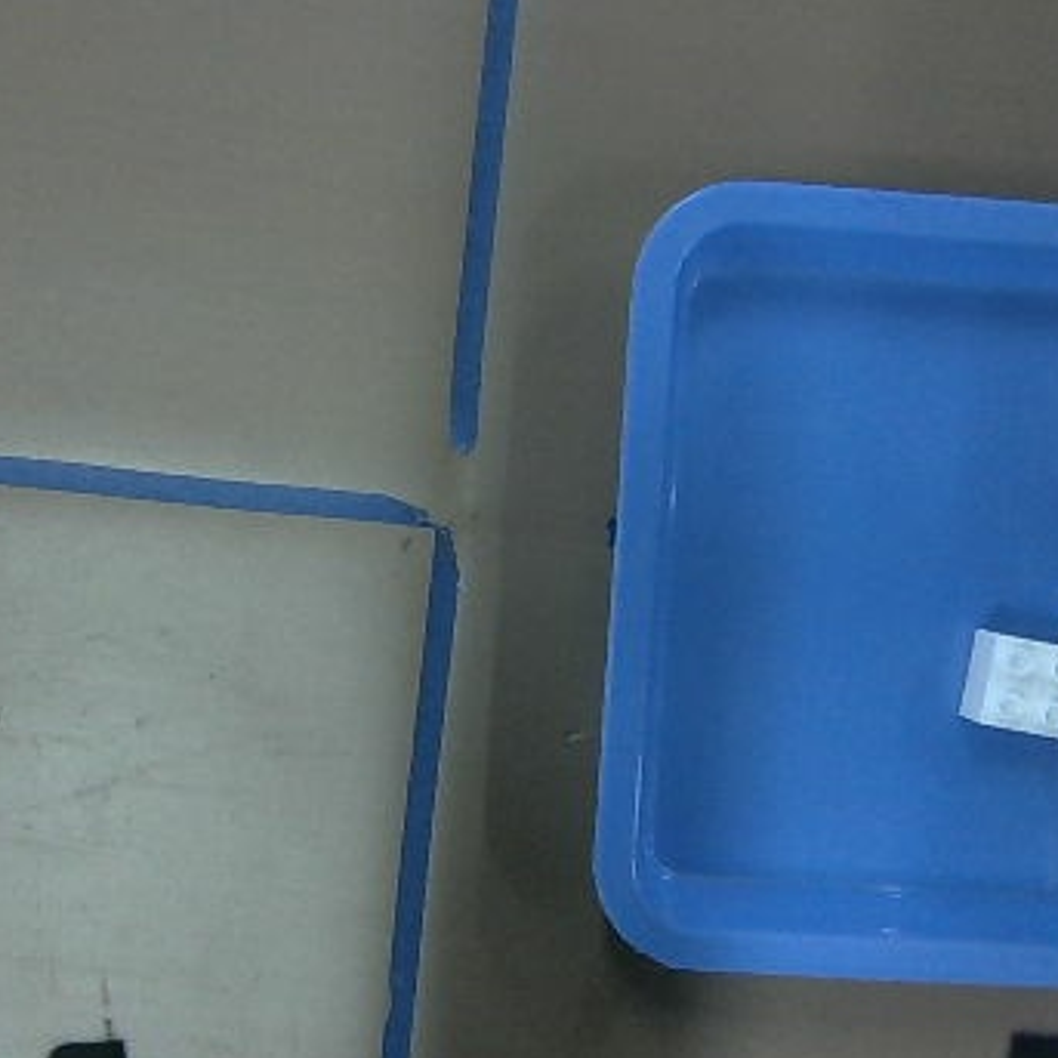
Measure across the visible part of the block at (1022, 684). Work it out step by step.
True span ≈ 3.0 cm
Edges: (1014, 728), (1030, 643)
Span in the image = √((1030 − 1014)² + (728 − 643)²) = 86 px
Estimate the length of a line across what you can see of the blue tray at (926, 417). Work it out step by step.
True span ≈ 26.5 cm
Edges: (1000, 982), (1051, 209)
Span in the image = √((1051 − 1000)² + (982 − 209)²) = 775 px
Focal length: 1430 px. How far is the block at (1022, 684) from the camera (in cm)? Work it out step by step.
Depth = focal length × true span / span in the image = 1430 × 3.0 / 86 = 49.9 cm
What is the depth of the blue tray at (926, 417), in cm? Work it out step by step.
Depth = focal length × true span / span in the image = 1430 × 26.5 / 775 = 48.9 cm
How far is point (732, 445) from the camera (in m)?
0.507
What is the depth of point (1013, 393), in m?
0.510
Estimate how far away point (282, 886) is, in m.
0.509
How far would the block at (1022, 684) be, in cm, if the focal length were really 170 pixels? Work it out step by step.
Depth = focal length × true span / span in the image = 170 × 3.0 / 86 = 5.9 cm
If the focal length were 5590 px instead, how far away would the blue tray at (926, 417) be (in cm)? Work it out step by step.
Depth = focal length × true span / span in the image = 5590 × 26.5 / 775 = 191.1 cm
